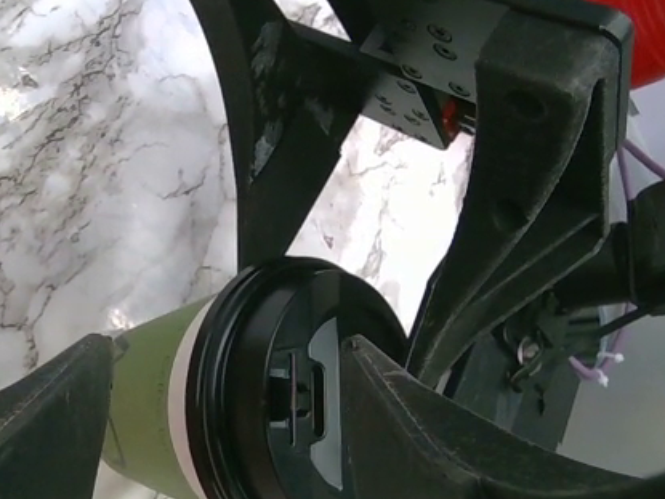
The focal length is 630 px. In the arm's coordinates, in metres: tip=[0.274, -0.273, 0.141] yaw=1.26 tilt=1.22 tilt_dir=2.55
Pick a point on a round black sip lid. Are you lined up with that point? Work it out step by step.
Round black sip lid: pixel (263, 385)
Going straight down, the gripper lands at: (33, 384)
Gap right in the image ≈ 0.017 m
Gap up in the image ≈ -0.007 m
Image right, in the arm's axes = (cos(yaw), sin(yaw)) = (cos(1.26), sin(1.26)) = (0.306, 0.952)
Image up, in the arm's axes = (-sin(yaw), cos(yaw)) = (-0.952, 0.306)
Move = gap right × image right + gap up × image up = 0.017 × (0.306, 0.952) + (-0.007) × (-0.952, 0.306) = (0.012, 0.014) m
Goal = tip + move = (0.274, -0.273) + (0.012, 0.014) = (0.286, -0.259) m
Length of the move = √(0.012² + 0.014²) = 0.018 m
Lined up (within 0.02 m)? 0.018 < 0.02, so yes
